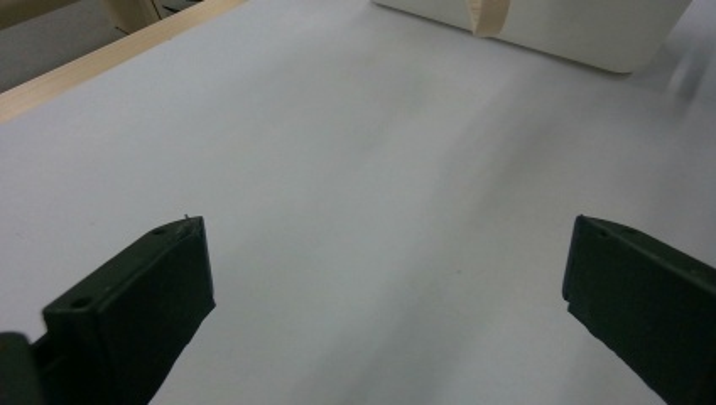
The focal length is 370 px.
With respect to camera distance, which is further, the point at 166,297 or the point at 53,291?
the point at 53,291

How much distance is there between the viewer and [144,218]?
0.748 feet

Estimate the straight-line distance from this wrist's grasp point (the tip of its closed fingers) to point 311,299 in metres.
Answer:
0.093

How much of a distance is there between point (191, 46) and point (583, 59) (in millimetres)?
353

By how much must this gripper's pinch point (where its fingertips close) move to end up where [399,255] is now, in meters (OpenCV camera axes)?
(0.013, 0.022, 0.089)

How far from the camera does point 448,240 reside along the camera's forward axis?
0.207 meters

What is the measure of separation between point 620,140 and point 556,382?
0.574 ft

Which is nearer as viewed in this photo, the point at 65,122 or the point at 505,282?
the point at 505,282

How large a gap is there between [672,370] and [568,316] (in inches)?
4.71

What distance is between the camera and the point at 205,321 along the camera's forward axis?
0.185 metres

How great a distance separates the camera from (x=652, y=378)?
0.236 feet

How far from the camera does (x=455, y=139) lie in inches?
10.16

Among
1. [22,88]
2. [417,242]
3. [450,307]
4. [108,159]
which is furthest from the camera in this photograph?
[22,88]

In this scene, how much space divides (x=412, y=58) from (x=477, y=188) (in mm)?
155

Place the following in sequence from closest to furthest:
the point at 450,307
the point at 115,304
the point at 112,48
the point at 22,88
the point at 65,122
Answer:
the point at 115,304
the point at 450,307
the point at 65,122
the point at 22,88
the point at 112,48

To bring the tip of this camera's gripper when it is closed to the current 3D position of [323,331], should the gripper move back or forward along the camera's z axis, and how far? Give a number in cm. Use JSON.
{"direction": "forward", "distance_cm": 6.5}

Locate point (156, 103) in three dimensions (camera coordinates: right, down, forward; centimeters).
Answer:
(-16.8, -8.2, 30.2)

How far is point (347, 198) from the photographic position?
23.0 centimetres

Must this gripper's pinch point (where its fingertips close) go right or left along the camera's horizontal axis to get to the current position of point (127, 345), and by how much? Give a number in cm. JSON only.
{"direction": "left", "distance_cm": 4.9}

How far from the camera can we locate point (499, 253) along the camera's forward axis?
20.1 cm

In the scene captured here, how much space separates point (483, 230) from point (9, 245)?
0.281 m

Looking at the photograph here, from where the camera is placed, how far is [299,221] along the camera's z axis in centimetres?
22.1

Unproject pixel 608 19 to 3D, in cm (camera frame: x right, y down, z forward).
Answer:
(17.9, -13.1, 26.0)

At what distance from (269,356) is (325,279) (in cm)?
4.7

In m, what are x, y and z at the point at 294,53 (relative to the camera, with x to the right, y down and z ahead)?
(-0.059, -0.140, 0.341)

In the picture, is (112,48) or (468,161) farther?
(112,48)

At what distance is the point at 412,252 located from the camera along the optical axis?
8.03 inches
